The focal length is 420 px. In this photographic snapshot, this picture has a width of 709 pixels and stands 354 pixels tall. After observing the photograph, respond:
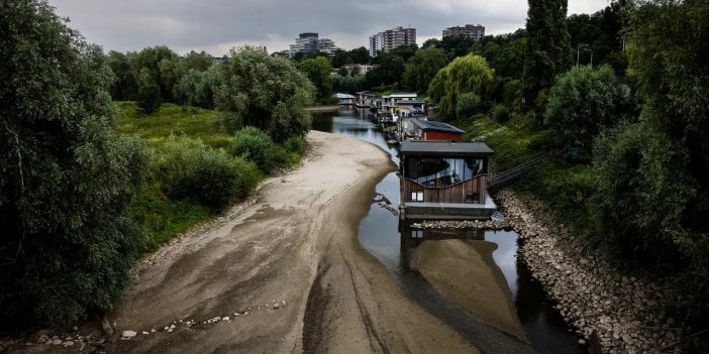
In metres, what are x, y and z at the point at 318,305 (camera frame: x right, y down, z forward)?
(-1.35, 4.82, 15.91)

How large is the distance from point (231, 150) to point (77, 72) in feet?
71.8

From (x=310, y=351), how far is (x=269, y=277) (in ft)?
17.8

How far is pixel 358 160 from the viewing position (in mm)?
43781

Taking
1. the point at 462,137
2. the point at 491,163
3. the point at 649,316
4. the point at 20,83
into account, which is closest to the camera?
the point at 20,83

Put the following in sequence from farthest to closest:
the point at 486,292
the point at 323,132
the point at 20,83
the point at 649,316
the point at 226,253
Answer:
the point at 323,132, the point at 226,253, the point at 486,292, the point at 649,316, the point at 20,83

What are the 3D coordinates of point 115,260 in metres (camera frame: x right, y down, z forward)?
(-8.26, 2.90, 14.64)

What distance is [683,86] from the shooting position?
1050 cm

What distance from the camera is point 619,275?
15617 millimetres

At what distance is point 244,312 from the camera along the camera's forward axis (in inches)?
604

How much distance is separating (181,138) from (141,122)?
33018 mm

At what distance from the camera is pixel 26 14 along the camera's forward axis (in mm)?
11344

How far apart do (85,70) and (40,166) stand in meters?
3.51

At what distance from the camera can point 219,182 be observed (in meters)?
25.9

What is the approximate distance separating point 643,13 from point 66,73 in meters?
16.5

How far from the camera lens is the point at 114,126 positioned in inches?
571

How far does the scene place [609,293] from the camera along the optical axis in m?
15.3

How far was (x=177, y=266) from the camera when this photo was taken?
1905 centimetres

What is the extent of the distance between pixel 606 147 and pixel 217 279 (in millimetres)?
18383

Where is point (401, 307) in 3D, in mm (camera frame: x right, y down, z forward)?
(1750, 4855, 15781)

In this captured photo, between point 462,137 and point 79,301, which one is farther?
point 462,137

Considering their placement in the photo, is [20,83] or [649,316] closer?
[20,83]

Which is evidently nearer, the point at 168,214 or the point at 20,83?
the point at 20,83
